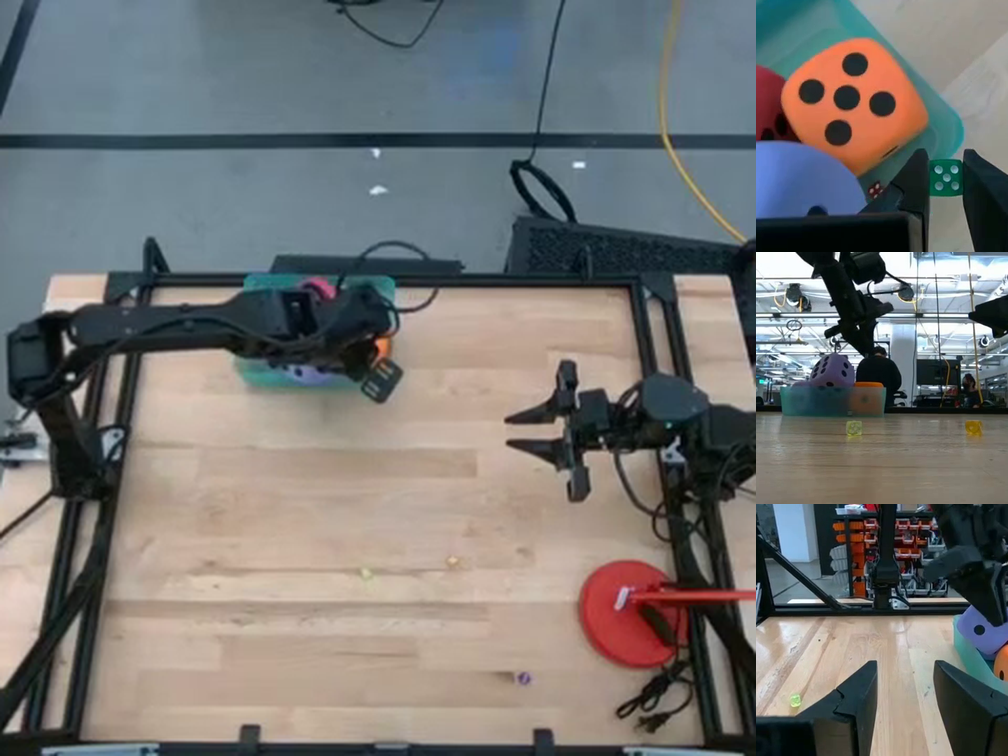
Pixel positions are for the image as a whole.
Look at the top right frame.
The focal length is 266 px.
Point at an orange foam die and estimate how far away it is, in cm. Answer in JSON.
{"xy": [854, 103], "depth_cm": 16.7}
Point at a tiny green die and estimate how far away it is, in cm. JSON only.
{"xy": [945, 177], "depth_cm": 10.2}
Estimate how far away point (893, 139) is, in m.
0.17
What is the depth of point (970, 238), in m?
0.23
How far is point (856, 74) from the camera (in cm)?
17.2
